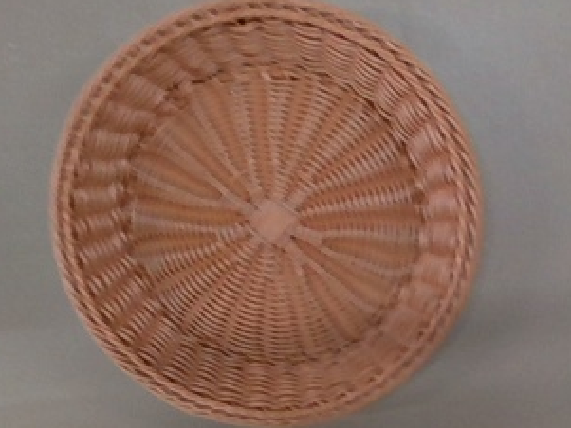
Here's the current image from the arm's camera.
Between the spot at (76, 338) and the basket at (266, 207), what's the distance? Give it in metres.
0.185m
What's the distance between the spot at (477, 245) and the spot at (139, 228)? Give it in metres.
0.247m
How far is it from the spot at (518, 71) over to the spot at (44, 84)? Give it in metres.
0.344m
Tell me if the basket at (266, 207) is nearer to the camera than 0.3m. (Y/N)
N
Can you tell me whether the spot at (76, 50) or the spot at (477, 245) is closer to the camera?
The spot at (477, 245)
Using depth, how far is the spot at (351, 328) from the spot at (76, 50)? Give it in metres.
0.283m
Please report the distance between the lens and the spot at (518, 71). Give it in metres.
0.533m
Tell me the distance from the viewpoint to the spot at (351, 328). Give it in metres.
0.547m
